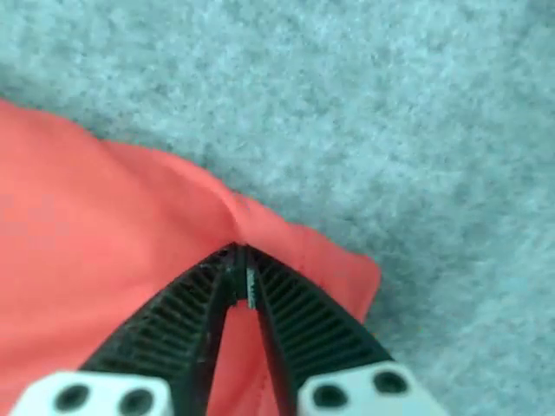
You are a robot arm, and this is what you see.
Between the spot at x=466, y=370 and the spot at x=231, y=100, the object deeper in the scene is the spot at x=466, y=370.
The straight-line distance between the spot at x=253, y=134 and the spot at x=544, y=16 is 3.3 inches.
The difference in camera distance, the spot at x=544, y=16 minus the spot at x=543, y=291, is -1.1 inches.
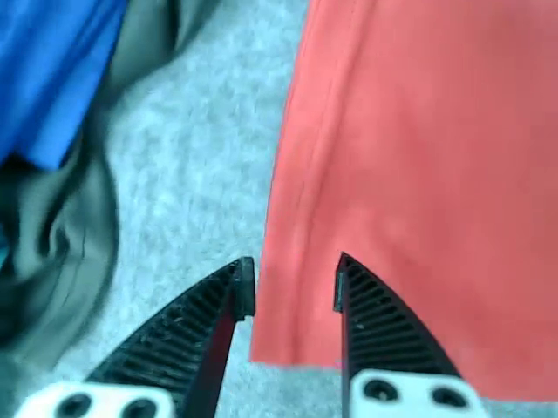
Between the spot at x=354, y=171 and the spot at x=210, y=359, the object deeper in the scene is the spot at x=354, y=171.
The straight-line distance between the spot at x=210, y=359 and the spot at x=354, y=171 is 3.5 inches.
